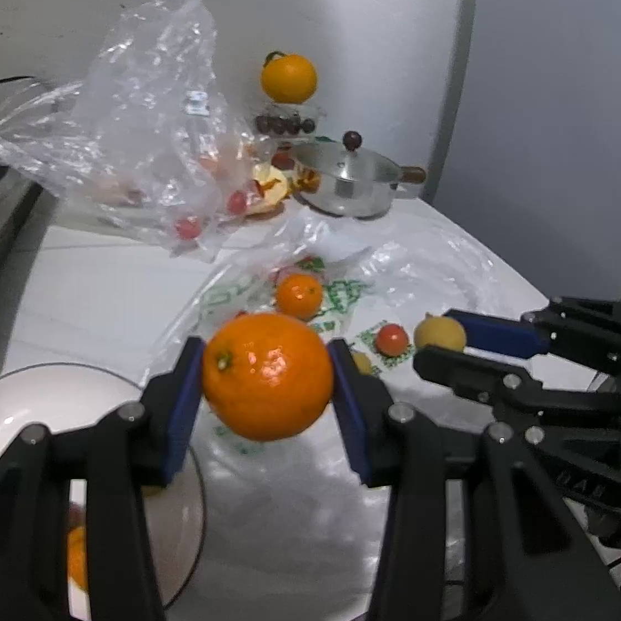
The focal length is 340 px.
width of the orange in scene ... 41mm.
